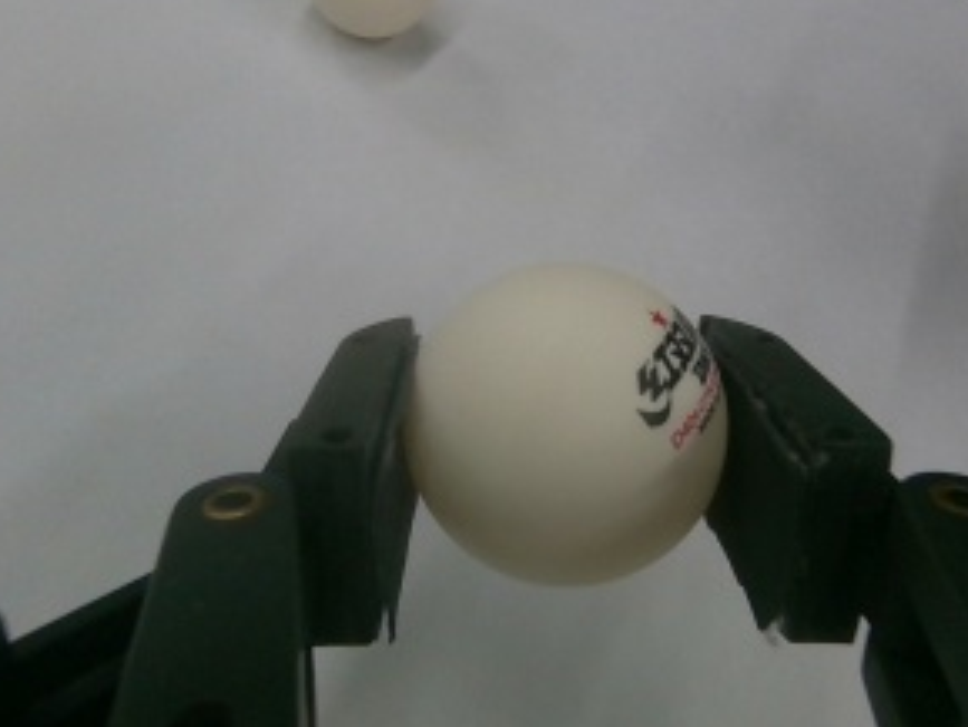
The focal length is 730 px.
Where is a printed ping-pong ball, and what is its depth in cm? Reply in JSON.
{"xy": [567, 413], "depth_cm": 6.2}
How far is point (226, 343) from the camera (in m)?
0.157
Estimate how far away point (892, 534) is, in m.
0.065
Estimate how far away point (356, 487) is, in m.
0.068
